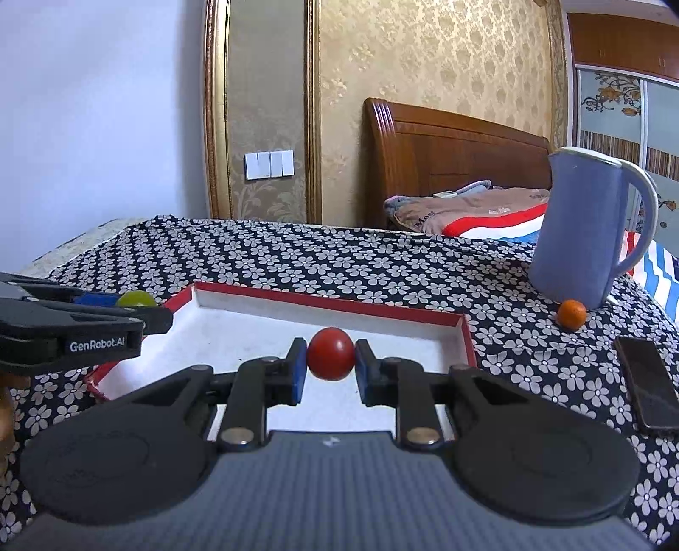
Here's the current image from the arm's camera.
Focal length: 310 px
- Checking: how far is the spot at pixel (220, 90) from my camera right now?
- 86.1 cm
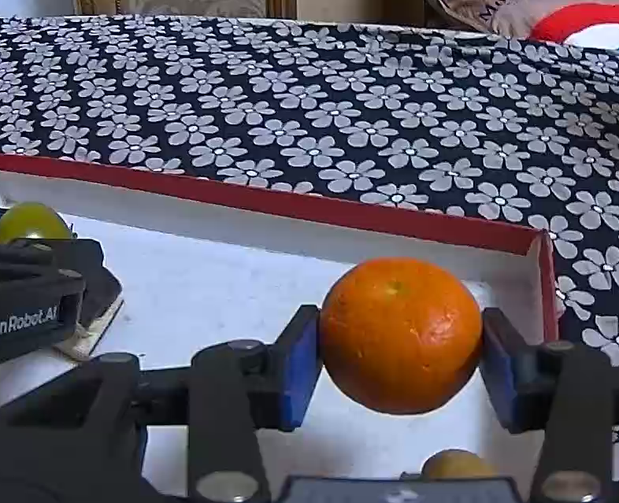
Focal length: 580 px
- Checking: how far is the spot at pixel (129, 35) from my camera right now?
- 58.5 cm
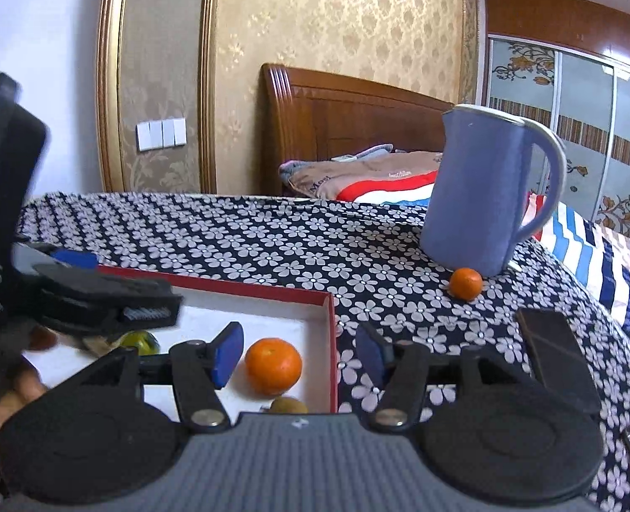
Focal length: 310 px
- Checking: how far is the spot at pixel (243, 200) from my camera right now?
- 58.6 cm
